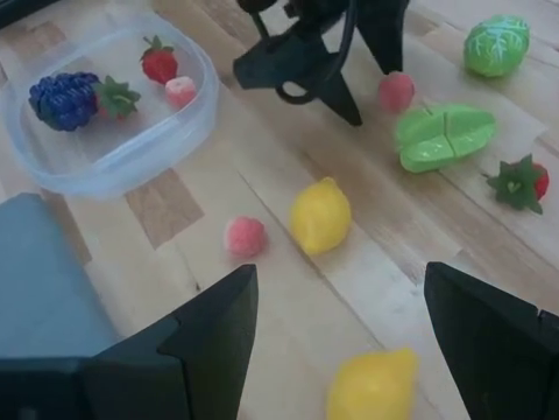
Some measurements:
Could a parallel gripper set to 7 centimetres close around the yellow lemon seen at <322, 211>?
Options: Yes | No
Answer: Yes
Need to know the nearer one: the yellow lemon seen at <322, 211> or the strawberry seen at <158, 60>.
Options: the strawberry | the yellow lemon
Answer: the yellow lemon
